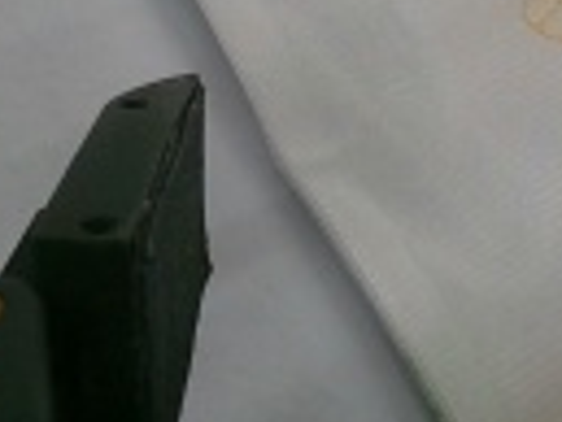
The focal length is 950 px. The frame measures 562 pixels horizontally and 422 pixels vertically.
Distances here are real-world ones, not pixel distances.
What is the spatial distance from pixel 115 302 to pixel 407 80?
0.300ft

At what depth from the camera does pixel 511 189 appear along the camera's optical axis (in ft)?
0.513

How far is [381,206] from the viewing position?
153 mm

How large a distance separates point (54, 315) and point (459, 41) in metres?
0.103

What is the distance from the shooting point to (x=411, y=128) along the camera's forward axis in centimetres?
15.5

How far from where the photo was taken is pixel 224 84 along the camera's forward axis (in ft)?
0.503

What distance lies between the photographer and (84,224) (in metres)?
0.078

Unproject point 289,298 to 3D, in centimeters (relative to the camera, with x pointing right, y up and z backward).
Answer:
(0.1, -1.3, -14.8)

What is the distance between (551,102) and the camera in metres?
0.160

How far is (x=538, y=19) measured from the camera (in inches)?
6.40

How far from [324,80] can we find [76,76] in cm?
4.0

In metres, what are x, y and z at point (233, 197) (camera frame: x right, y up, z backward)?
(-0.007, 0.002, -0.150)

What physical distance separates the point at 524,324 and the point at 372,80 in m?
0.046

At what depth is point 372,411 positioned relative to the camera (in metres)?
0.147

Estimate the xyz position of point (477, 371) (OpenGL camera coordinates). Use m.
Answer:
(0.031, -0.025, -0.150)

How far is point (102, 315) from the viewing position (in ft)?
0.252
